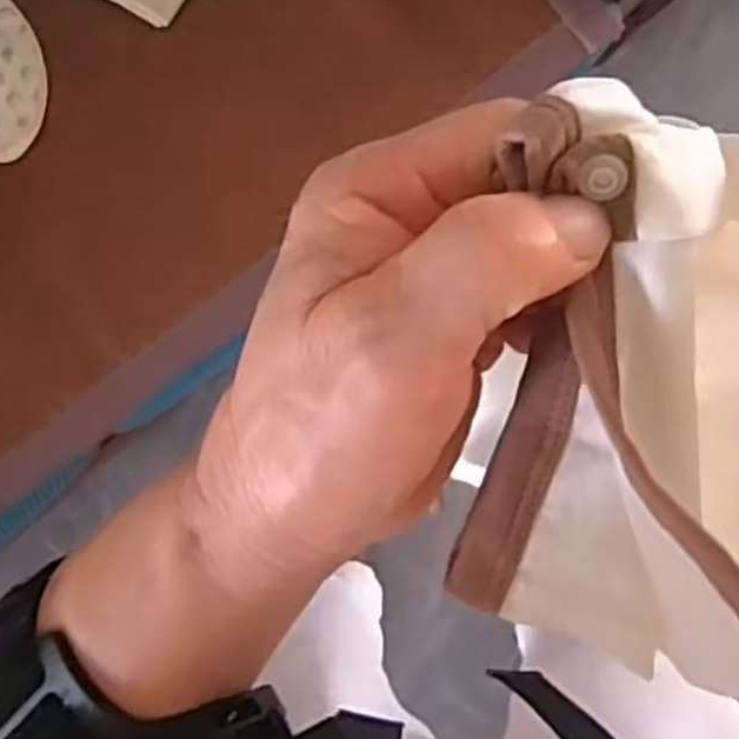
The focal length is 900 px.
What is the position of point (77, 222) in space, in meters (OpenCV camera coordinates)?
(-0.221, -0.112, 0.660)

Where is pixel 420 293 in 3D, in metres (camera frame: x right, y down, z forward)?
(0.009, -0.014, 0.160)

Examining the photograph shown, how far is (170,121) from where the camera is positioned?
67.0cm

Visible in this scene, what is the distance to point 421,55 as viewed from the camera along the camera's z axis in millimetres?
669

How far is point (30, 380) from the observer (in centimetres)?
66.7

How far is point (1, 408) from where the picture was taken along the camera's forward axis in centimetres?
66.2

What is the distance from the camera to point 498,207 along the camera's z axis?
0.534 ft

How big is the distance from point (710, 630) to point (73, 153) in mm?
592

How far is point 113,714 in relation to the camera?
0.209 m

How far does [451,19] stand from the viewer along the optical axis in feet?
2.184

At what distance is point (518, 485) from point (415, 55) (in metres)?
0.540

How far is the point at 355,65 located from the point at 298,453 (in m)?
0.562

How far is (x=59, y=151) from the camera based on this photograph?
25.62 inches

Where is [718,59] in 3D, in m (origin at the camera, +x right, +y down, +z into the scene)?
(0.442, -0.397, 1.122)

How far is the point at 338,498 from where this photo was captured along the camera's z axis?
179 millimetres
